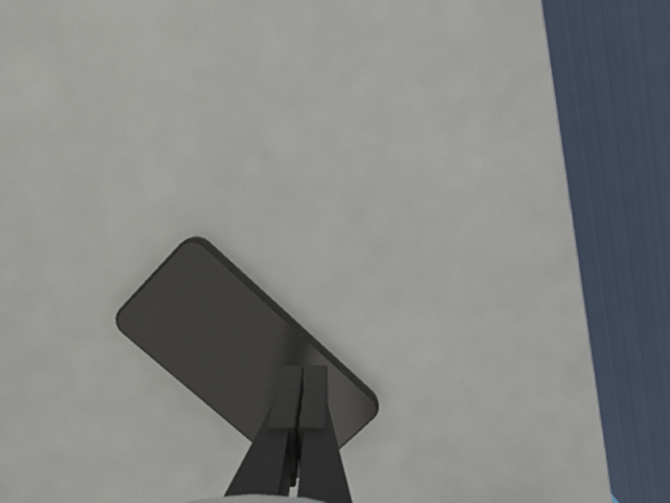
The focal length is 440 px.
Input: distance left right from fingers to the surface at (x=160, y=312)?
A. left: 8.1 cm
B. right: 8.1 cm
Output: A.
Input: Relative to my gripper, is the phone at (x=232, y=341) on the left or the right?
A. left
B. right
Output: A.
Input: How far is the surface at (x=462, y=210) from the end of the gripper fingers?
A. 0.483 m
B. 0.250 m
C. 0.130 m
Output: C.
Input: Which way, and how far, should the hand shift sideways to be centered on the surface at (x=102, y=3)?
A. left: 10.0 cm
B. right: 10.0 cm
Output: A.
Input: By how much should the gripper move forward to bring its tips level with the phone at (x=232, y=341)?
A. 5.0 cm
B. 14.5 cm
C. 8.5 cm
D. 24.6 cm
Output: C.
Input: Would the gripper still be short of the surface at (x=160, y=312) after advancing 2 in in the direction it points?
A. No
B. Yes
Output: B.
